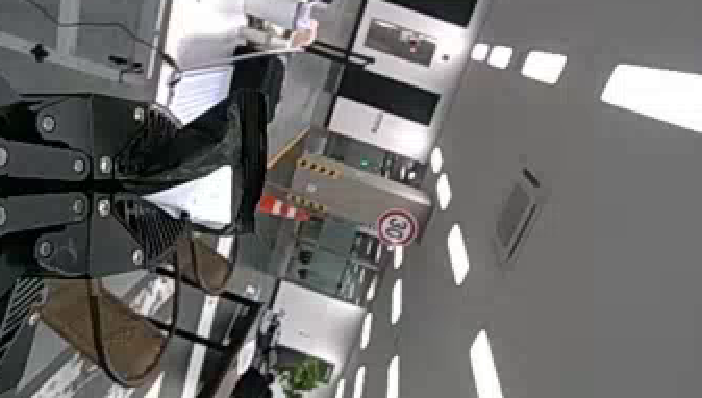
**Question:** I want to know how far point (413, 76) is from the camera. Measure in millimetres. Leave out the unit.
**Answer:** 9277

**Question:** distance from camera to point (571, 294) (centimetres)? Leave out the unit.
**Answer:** 301.4

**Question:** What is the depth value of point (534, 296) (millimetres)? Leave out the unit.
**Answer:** 3504

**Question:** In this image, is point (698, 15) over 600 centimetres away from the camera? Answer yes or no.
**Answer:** No.

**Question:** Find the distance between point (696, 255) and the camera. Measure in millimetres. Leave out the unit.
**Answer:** 2112

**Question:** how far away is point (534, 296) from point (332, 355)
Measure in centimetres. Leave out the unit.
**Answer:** 782.9

